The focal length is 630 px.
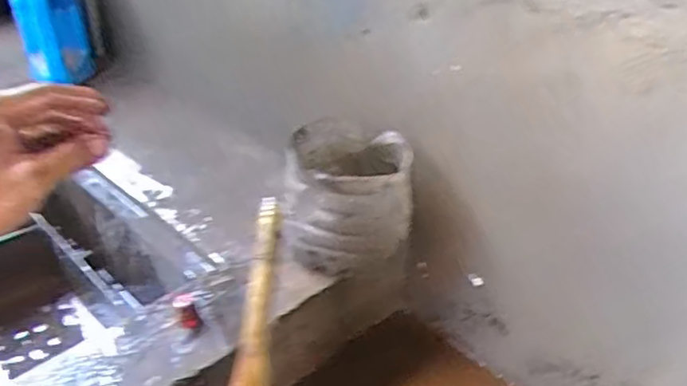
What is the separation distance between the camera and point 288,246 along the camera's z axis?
81.1 cm

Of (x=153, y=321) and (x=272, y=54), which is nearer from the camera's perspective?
(x=153, y=321)

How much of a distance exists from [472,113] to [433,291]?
29.4 cm

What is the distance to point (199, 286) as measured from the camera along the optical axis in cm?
82.1

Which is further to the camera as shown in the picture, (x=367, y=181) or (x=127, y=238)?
(x=127, y=238)

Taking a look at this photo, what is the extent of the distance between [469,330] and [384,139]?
29.7cm

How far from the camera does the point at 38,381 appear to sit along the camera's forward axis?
0.68 m

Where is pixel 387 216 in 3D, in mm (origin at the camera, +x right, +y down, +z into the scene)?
(53, 28, 760)

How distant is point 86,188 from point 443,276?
23.56 inches

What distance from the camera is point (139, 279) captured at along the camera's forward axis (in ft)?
3.55

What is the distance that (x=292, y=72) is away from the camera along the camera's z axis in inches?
43.59

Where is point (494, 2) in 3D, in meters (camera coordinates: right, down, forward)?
(0.161, -0.202, 0.671)

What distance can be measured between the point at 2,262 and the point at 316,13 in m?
0.66

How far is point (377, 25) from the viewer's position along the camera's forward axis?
80.1 centimetres

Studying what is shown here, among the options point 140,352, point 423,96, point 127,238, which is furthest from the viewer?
point 127,238

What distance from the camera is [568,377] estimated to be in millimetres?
805

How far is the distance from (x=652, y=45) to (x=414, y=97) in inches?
11.68

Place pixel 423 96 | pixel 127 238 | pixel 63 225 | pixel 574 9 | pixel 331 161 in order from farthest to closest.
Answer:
1. pixel 63 225
2. pixel 127 238
3. pixel 331 161
4. pixel 423 96
5. pixel 574 9

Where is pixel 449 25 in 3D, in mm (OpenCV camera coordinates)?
(122, -193, 729)

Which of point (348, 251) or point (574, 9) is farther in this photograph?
point (348, 251)

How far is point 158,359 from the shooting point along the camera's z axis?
704 mm

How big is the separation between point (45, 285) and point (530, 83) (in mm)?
829

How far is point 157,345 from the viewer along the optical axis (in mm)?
721
